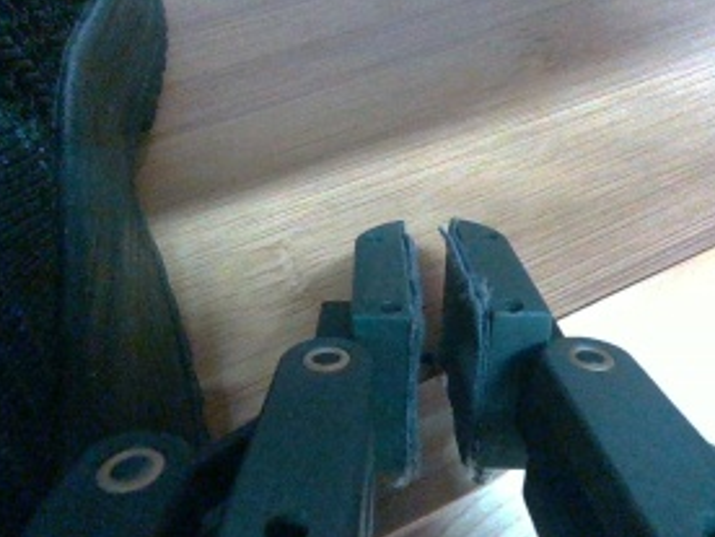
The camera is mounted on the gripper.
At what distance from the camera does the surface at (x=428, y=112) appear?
I'd estimate 138 mm.

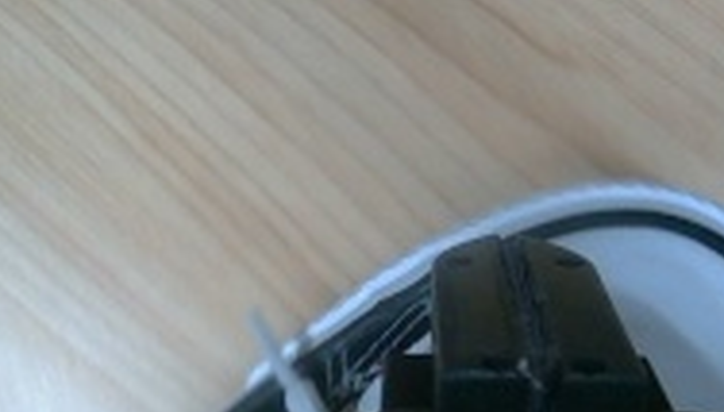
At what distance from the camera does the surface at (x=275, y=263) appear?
I'd estimate 179 mm.

